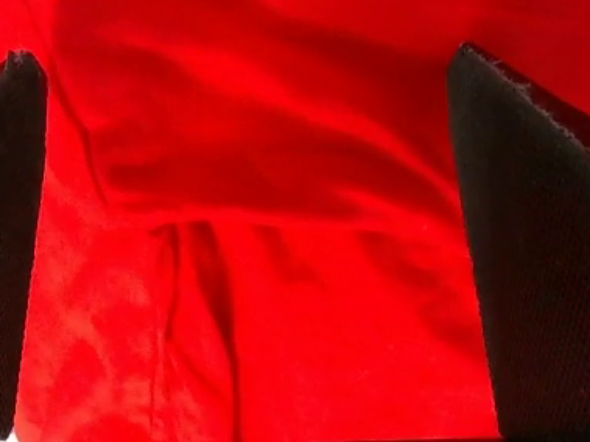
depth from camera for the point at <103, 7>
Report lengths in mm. About 160 millimetres from the camera.
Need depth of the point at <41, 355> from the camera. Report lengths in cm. Roughly 20.3 centimetres.
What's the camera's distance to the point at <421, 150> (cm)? 16.2 centimetres or so.
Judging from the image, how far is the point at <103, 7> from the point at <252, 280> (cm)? Around 8.9 centimetres, point to point.
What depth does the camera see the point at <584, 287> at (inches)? 3.4 inches or so.
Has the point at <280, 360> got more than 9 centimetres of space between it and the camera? yes
